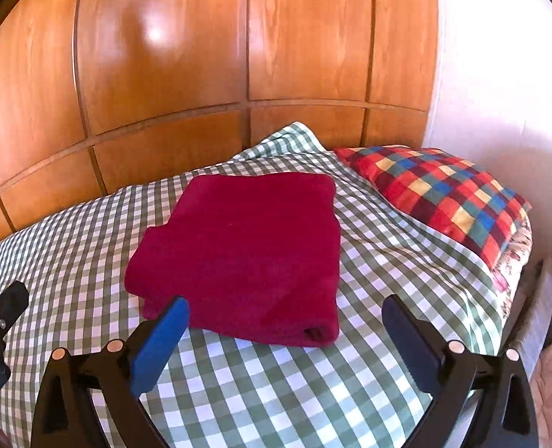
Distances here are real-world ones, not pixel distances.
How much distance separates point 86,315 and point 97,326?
0.027 metres

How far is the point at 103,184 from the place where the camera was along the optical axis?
1.575 feet

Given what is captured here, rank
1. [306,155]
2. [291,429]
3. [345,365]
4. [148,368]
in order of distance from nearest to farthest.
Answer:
[148,368], [291,429], [345,365], [306,155]

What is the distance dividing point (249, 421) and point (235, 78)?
62.5cm

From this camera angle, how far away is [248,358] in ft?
0.630

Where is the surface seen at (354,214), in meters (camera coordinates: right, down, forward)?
(0.132, -0.017, 0.385)

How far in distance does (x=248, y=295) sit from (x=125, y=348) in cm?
13.4

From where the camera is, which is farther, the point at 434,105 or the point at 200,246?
the point at 434,105

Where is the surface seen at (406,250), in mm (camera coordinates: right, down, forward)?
(195, 38, 314)

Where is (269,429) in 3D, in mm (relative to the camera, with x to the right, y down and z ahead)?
(-7, 166, 138)

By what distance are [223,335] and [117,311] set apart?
0.419 feet

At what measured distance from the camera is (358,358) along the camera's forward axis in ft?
0.616

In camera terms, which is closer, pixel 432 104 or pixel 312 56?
pixel 312 56

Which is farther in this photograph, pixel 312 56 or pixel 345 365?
pixel 312 56

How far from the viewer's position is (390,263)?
0.938 feet

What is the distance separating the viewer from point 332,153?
0.604 m

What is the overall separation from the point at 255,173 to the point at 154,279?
352 millimetres

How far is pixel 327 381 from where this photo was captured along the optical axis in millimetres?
172

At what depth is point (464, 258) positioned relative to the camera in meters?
0.268

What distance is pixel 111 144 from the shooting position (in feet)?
1.460

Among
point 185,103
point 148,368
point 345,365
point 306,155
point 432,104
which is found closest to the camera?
point 148,368

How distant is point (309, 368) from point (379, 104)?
0.832 meters

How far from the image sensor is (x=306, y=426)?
13.9 centimetres
